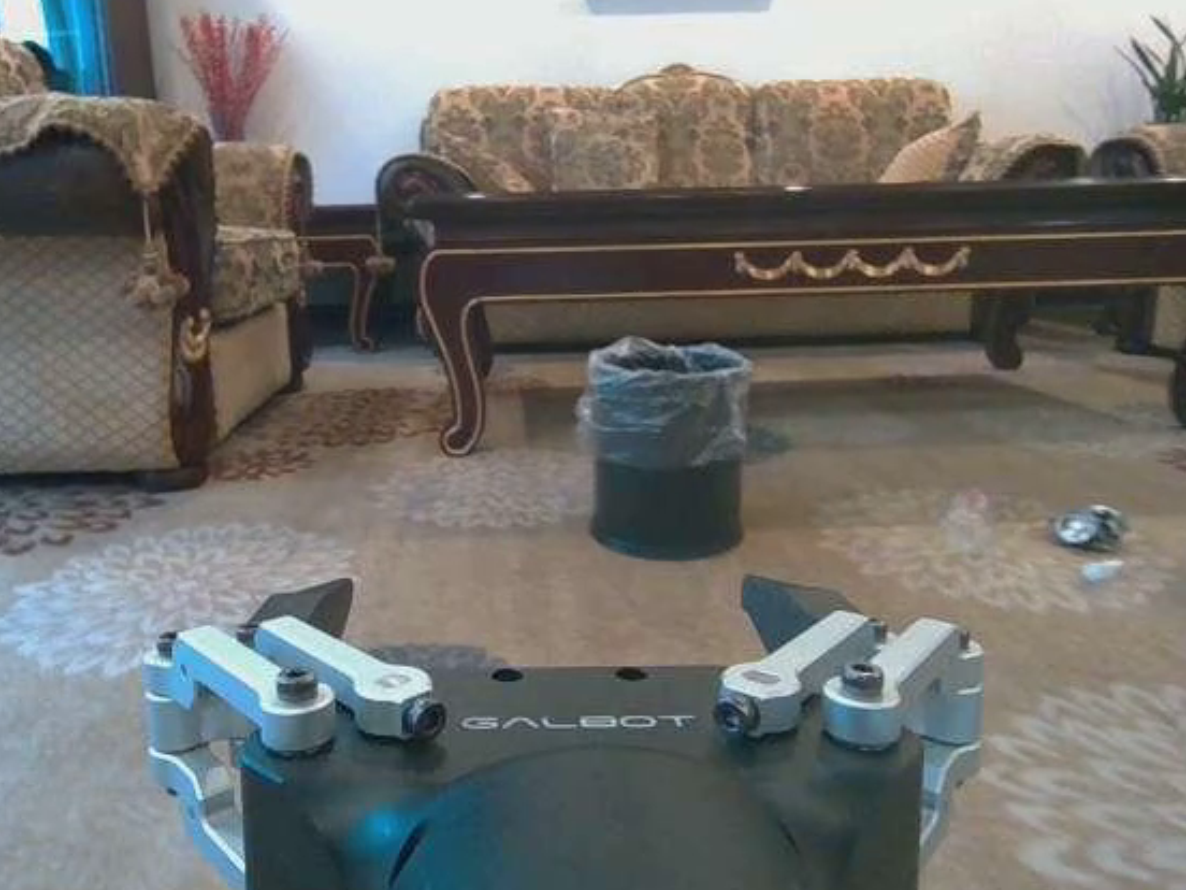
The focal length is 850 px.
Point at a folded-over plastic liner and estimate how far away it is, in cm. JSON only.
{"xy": [658, 405], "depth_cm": 113.4}
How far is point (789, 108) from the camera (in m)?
3.266
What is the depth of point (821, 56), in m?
3.516
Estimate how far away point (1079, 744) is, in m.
0.751
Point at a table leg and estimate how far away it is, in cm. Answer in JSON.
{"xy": [1006, 308], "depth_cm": 234.2}
